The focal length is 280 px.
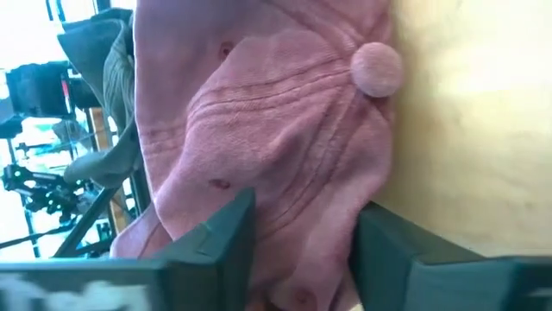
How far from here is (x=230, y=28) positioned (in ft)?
0.34

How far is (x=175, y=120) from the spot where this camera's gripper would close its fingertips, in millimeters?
63

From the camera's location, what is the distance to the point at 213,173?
0.319 ft

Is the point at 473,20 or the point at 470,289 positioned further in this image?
the point at 473,20

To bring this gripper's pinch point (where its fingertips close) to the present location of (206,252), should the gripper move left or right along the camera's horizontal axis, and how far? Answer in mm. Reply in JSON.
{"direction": "left", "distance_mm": 25}

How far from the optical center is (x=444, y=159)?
78 millimetres

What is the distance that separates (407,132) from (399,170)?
0.039 feet

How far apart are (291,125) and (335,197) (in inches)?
1.04

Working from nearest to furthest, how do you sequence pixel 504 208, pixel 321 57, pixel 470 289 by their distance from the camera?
1. pixel 470 289
2. pixel 504 208
3. pixel 321 57

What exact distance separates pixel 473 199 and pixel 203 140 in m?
0.08

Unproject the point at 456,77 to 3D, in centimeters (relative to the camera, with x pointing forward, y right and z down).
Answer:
(7.3, 4.8, -2.1)

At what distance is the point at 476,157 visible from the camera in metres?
0.07

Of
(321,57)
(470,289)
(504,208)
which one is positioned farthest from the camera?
(321,57)

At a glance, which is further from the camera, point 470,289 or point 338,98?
point 338,98

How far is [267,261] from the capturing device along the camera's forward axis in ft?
0.31

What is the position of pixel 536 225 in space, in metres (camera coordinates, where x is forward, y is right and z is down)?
(0.064, 0.060, 0.016)

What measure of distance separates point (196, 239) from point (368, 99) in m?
0.06

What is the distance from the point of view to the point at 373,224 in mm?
77

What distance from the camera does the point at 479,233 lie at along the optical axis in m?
0.07

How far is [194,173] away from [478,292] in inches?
3.28

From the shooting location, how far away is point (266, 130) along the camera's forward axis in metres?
0.09

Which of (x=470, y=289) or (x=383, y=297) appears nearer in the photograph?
(x=470, y=289)

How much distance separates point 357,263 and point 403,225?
22 millimetres

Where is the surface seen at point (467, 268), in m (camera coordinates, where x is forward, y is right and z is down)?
(0.046, 0.032, 0.019)

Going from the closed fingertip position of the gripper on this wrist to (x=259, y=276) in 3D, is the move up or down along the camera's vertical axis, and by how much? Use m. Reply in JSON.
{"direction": "down", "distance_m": 0.022}

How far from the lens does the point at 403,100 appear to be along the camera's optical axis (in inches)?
3.24

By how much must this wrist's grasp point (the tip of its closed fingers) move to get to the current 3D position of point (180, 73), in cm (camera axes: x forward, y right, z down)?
(0.5, -4.8, -5.2)
